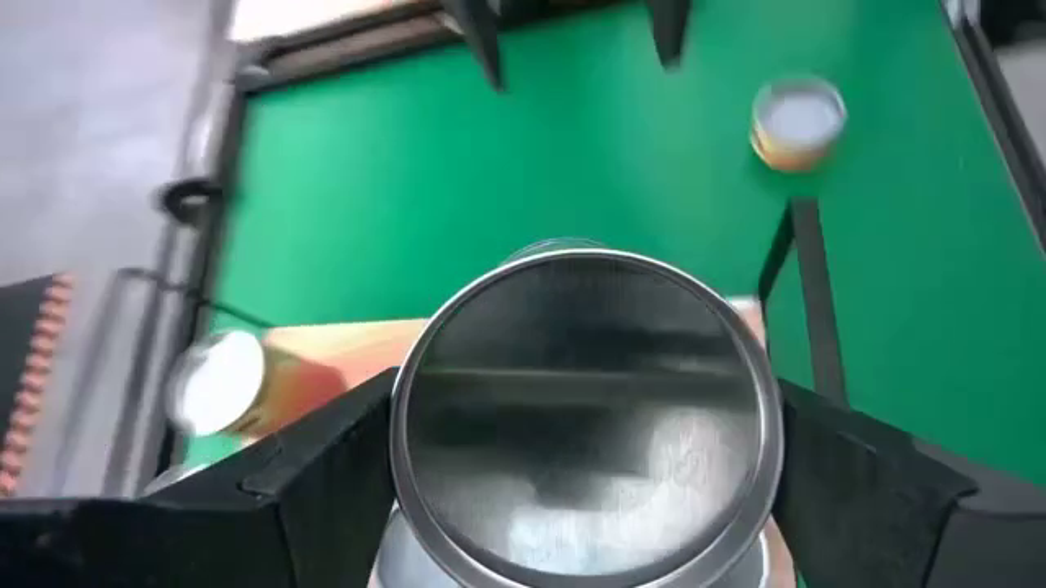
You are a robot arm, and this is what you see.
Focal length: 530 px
true width of the can located at x=801, y=108 ... 0.07 meters
the can located at x=801, y=108 distance from lens ... 0.41 meters
